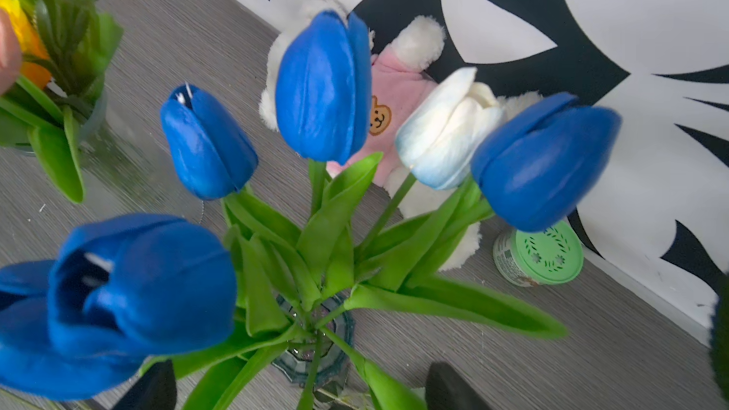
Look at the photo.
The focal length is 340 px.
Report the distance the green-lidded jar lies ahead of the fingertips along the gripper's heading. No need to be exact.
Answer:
Approx. 215 millimeters
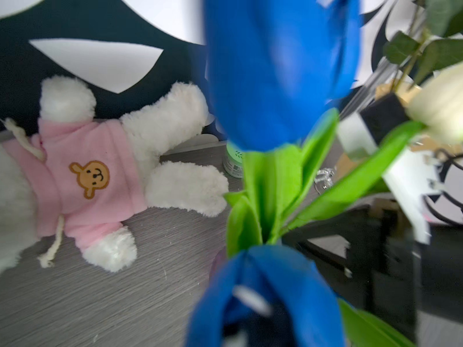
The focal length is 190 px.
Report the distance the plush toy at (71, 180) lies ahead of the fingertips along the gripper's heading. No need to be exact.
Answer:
Approx. 119 millimeters
